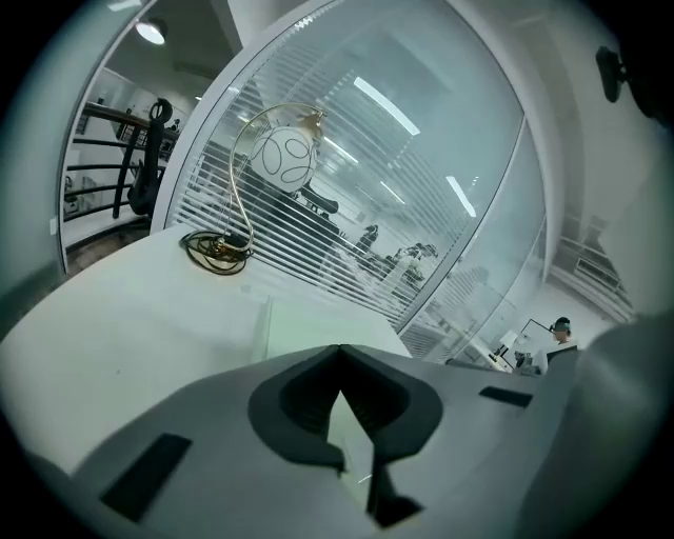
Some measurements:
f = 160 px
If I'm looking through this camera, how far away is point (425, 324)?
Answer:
I'd say 82.6 centimeters.
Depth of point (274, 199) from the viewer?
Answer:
40.4 centimeters or so.
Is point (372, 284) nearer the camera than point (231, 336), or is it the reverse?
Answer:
The closer one is point (231, 336).
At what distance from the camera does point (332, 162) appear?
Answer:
Its depth is about 39.9 centimeters.
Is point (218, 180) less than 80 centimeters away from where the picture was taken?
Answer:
yes
